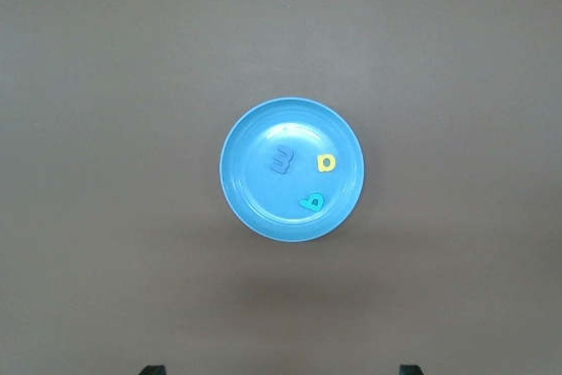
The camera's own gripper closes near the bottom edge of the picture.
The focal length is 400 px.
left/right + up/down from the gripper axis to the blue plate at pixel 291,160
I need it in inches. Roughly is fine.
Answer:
left: 1 / up: 5
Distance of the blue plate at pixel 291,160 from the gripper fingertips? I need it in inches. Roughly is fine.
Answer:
17
